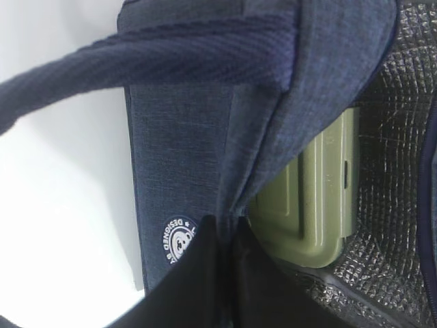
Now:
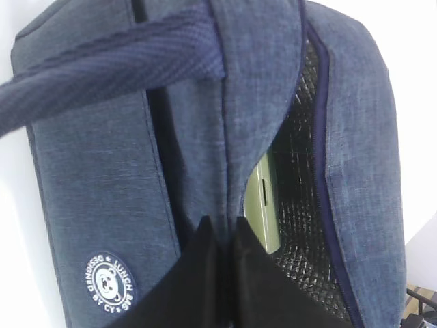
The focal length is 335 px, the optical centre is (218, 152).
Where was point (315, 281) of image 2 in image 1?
[385, 272]
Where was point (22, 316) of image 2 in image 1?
[101, 266]
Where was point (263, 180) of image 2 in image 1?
[346, 161]
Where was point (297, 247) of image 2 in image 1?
[370, 236]
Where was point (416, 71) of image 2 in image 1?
out of view
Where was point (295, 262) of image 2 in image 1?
[367, 250]
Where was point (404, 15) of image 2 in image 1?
out of view
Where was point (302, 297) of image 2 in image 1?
on the gripper
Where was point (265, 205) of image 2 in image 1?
[344, 190]
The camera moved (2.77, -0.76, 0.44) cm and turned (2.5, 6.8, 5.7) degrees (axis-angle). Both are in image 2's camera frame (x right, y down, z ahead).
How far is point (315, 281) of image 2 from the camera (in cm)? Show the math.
Same point in image 1: (385, 272)
Lens distortion: small
With the camera's turn undone = (385, 272) rotated by (-2.5, -6.8, -5.7) degrees = (351, 267)
Shift in x = 351 - 315 = 36 px
Pixels from centre = 351 - 218 = 133 px
Depth = (focal length * move right - pixels from centre * move ahead) / shift = (335 * 2.77 - 133 * 0.44) / 36 = (927.95 - 58.52) / 36 = 869.43 / 36 = 24.2 cm
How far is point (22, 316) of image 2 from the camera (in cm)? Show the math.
Same point in image 1: (101, 266)
Lens distortion: small
With the camera's turn undone = (101, 266) rotated by (-2.5, -6.8, -5.7) degrees = (66, 303)
Shift in x = 66 - 22 = 44 px
Pixels from centre = 66 - 218 = -152 px
Depth = (focal length * move right - pixels from centre * move ahead) / shift = (335 * 2.77 - (-152) * 0.44) / 44 = (927.95 - (-66.88)) / 44 = 994.83 / 44 = 22.6 cm
